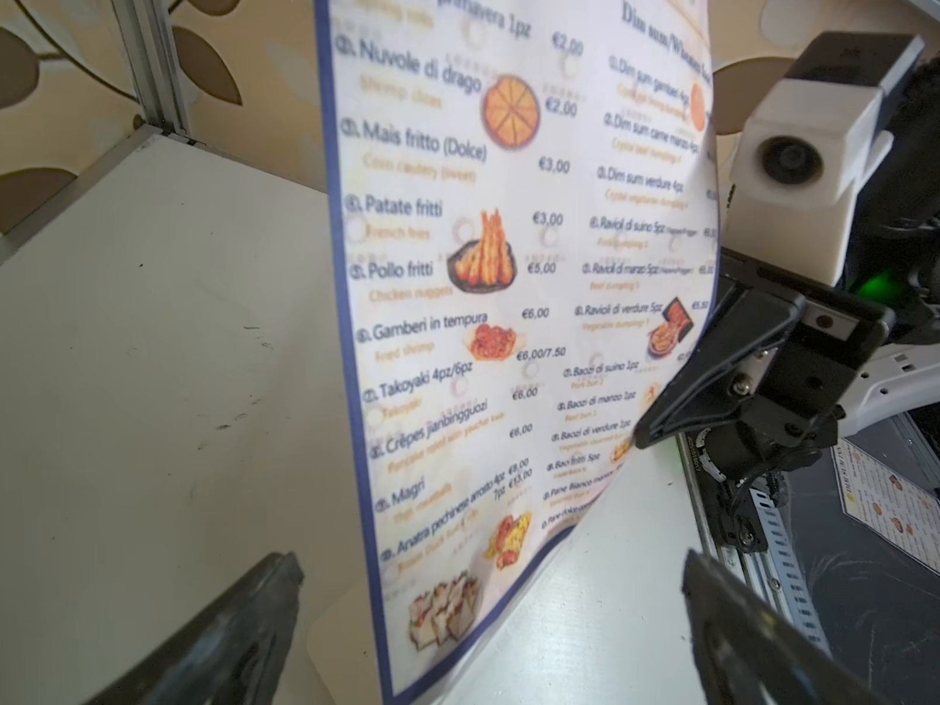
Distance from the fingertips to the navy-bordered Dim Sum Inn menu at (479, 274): 72 mm.
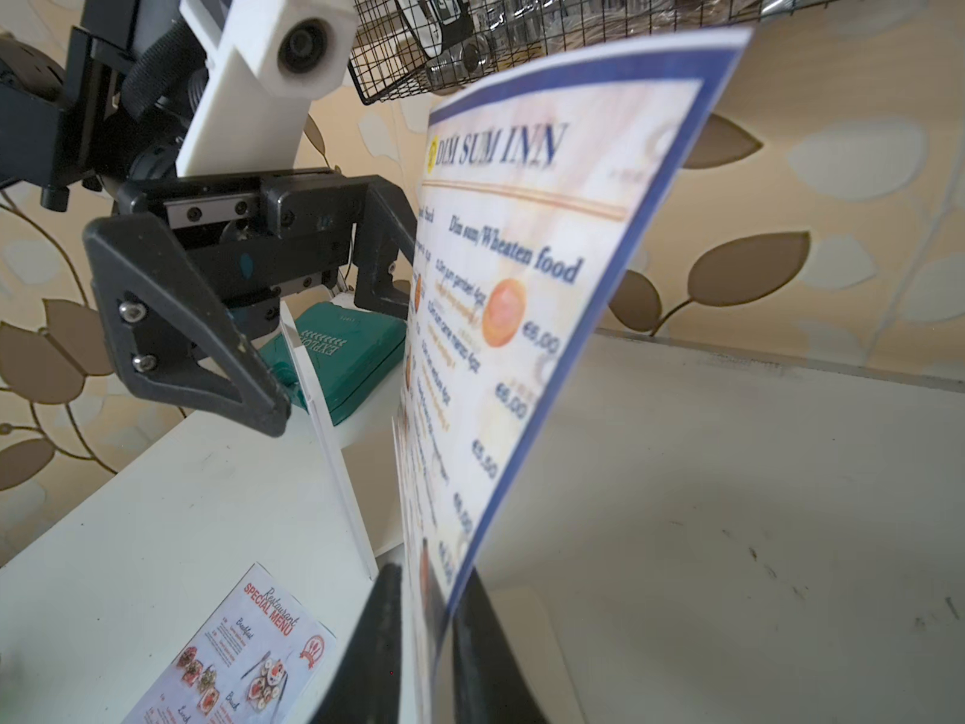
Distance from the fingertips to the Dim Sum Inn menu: 67 mm.
